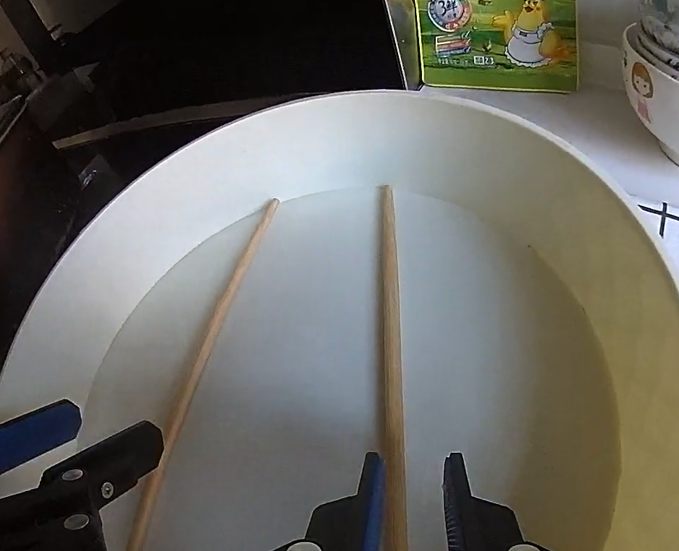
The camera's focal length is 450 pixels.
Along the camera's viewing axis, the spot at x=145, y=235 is 24 centimeters out.
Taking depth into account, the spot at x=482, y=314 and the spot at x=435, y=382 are 4 centimeters apart.
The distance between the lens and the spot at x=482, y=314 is 17 centimeters.
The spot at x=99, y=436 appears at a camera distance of 20 centimeters.
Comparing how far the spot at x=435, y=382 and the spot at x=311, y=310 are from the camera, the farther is the spot at x=311, y=310.
